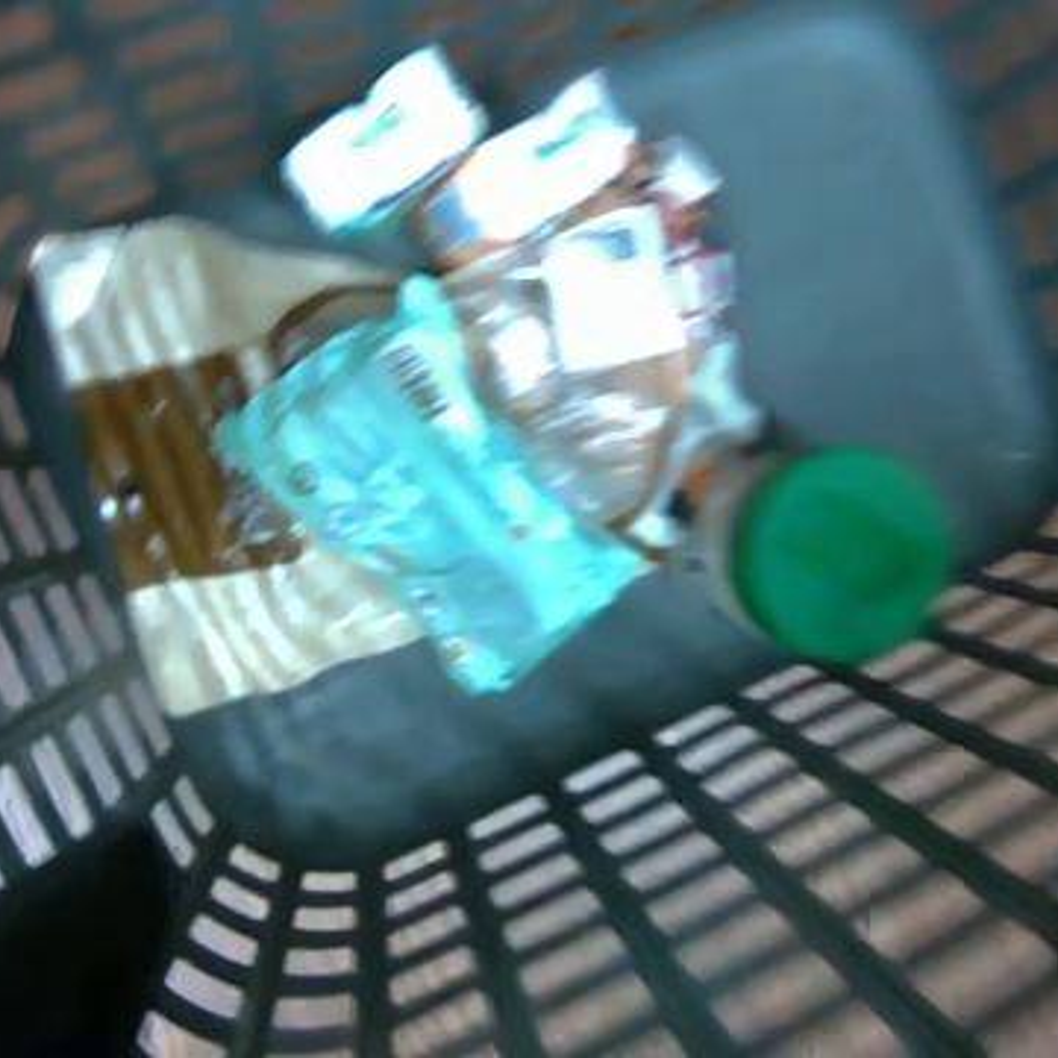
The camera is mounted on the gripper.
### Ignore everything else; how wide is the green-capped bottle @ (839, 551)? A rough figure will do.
6cm

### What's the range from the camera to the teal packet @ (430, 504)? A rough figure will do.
31cm

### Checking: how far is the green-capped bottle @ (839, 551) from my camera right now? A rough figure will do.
29cm

